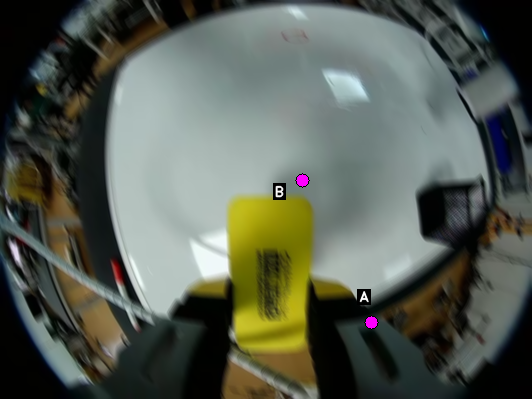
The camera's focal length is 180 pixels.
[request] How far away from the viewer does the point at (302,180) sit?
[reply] about 190 millimeters
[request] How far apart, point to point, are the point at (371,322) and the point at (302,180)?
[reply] about 159 millimeters
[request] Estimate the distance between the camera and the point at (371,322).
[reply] about 48 millimeters
